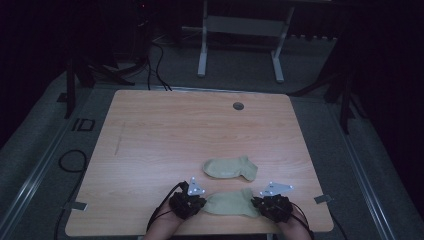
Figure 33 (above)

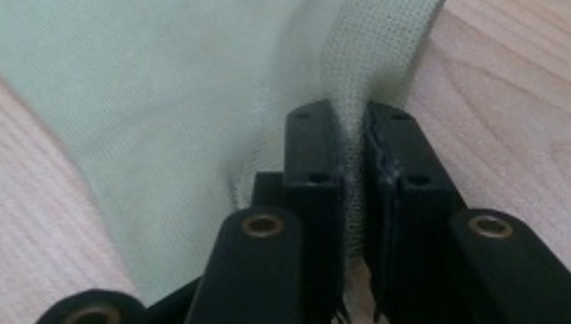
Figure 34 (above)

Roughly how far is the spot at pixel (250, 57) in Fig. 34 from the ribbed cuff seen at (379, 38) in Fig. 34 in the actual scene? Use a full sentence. The straight-line distance between the spot at pixel (250, 57) in Fig. 34 and the ribbed cuff seen at (379, 38) in Fig. 34 is 2.6cm.
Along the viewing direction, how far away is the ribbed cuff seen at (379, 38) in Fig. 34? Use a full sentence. From the lens, the ribbed cuff seen at (379, 38) in Fig. 34 is about 9.9cm away.
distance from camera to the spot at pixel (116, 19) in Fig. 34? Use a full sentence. The spot at pixel (116, 19) in Fig. 34 is at a depth of 10.7cm.
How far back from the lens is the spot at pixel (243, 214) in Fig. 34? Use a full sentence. From the lens, the spot at pixel (243, 214) in Fig. 34 is about 7.5cm away.
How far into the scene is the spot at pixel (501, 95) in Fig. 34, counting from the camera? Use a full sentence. The distance between the lens and the spot at pixel (501, 95) in Fig. 34 is 11.9cm.
